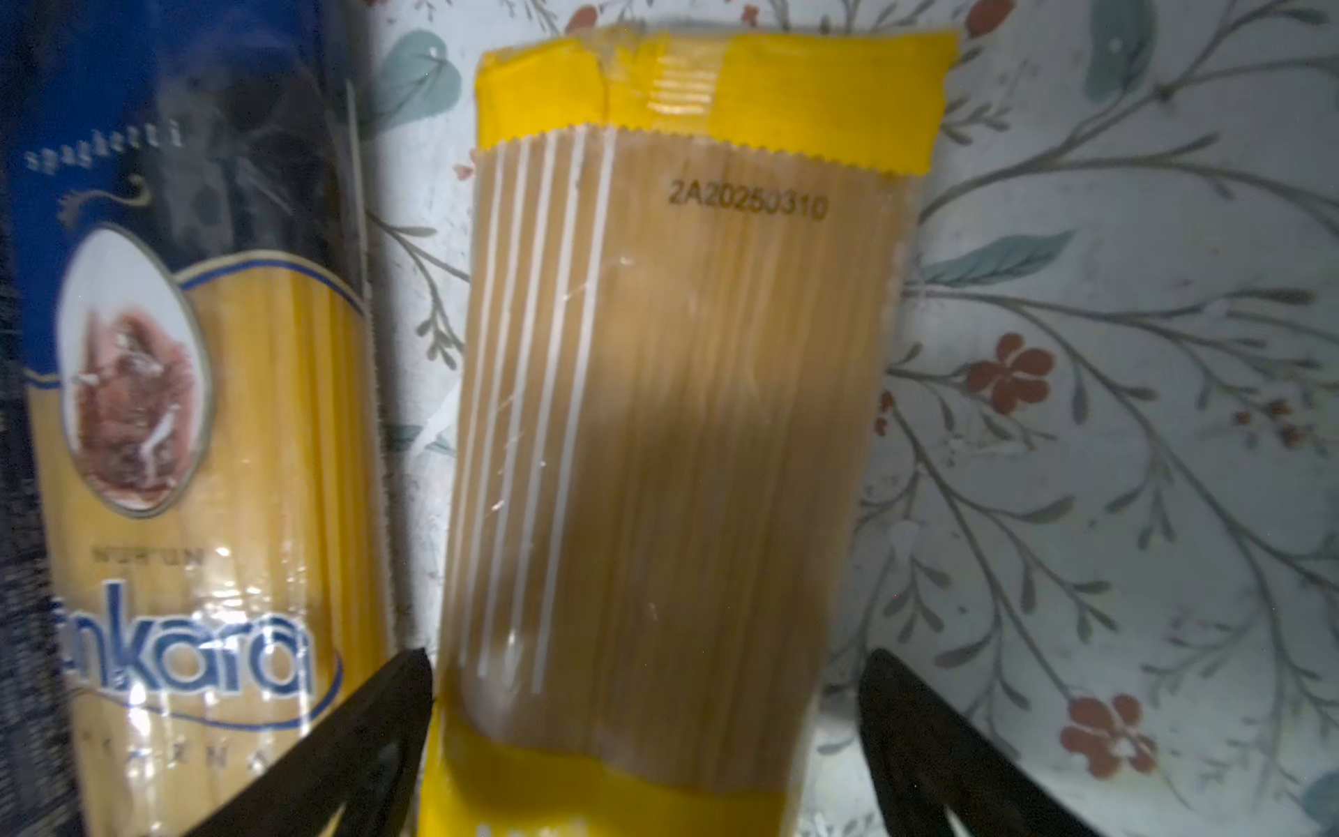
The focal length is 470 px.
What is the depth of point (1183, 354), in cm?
9.3
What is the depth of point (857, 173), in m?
0.08
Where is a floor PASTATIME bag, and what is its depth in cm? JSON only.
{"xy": [665, 435], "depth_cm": 8.3}
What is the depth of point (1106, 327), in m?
0.10
